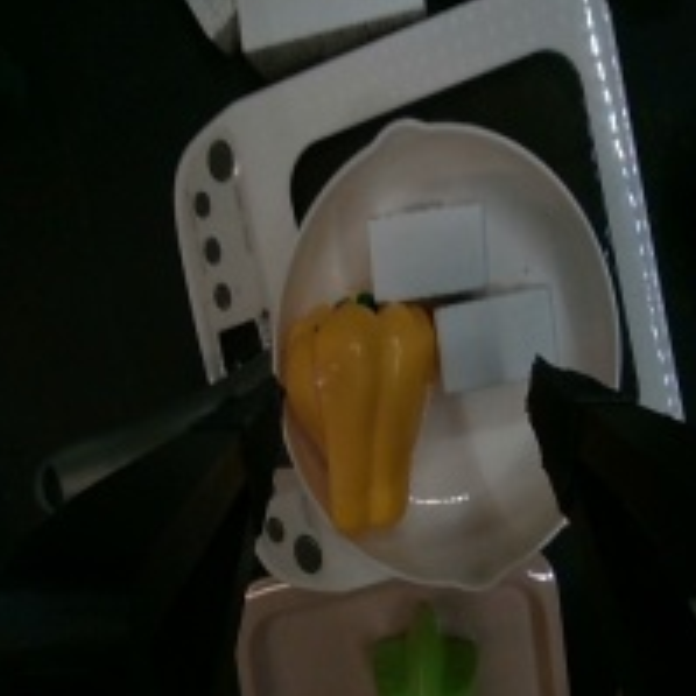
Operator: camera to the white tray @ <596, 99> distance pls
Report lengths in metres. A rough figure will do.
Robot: Maybe 0.20 m.
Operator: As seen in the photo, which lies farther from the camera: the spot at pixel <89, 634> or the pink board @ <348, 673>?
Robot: The pink board @ <348, 673>, it's more distant.
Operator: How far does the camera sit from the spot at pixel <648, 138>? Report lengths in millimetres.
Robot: Somewhere near 225 mm.
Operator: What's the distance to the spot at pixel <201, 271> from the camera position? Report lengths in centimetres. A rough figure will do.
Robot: Approximately 23 cm.
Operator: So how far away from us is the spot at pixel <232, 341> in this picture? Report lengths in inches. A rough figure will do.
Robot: Depth: 9 in.
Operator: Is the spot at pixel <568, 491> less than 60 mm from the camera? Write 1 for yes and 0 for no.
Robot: 0
